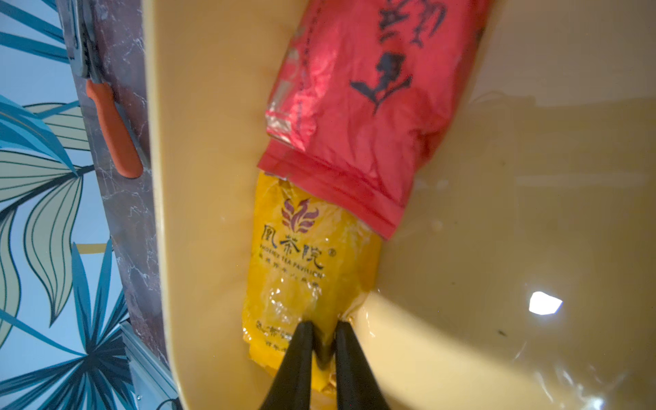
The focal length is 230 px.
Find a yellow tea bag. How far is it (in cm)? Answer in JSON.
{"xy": [305, 269], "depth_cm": 8.7}
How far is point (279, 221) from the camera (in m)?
0.091
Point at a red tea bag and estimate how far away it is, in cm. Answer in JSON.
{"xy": [355, 107], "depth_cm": 6.5}
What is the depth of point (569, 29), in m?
0.062
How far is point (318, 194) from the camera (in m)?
0.074
